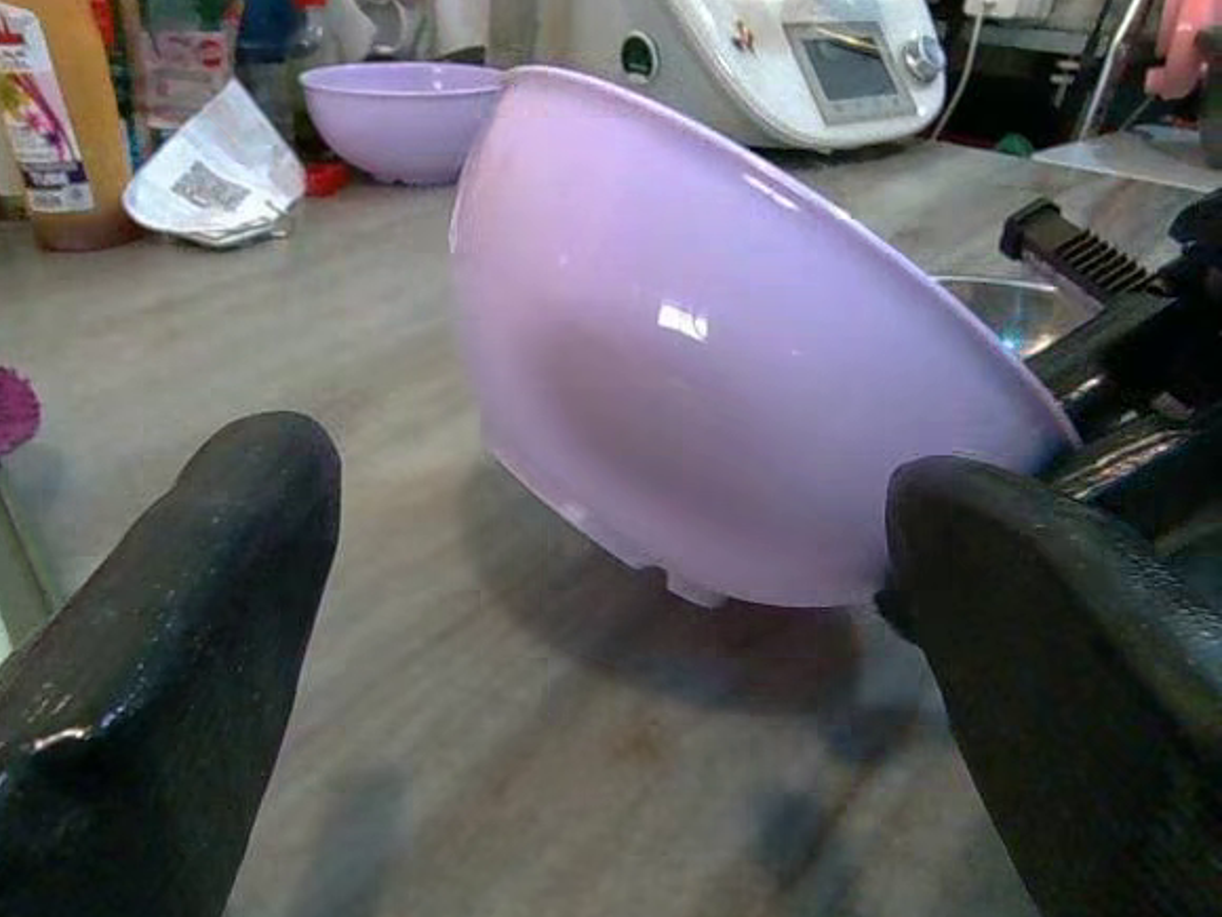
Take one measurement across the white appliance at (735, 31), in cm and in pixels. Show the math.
Physical size ≈ 31.8 cm
Opposite edges: (572, 20), (940, 46)
Apparent size = √((940 − 572)² + (46 − 20)²) = 369 px
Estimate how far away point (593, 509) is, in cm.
16.0
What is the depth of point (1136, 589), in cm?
6.5
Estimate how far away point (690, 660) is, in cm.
19.7
